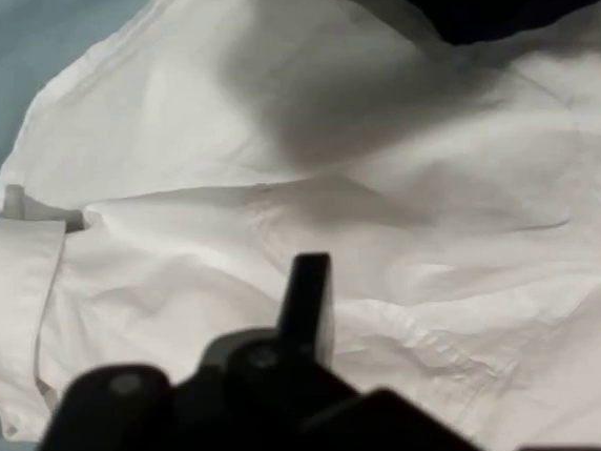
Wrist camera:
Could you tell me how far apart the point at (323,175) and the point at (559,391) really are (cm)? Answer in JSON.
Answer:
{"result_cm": 15.1}
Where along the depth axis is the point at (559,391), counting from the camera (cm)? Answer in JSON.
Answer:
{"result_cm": 34.8}
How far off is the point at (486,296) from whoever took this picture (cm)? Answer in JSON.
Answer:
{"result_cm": 34.4}
